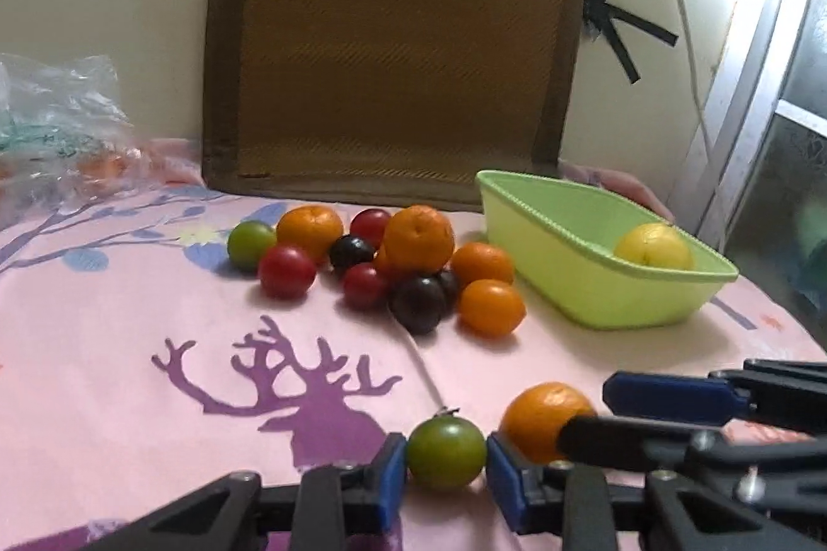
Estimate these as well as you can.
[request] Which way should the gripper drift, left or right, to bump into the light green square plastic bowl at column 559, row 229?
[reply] right
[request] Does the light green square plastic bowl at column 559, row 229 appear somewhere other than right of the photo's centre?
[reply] no
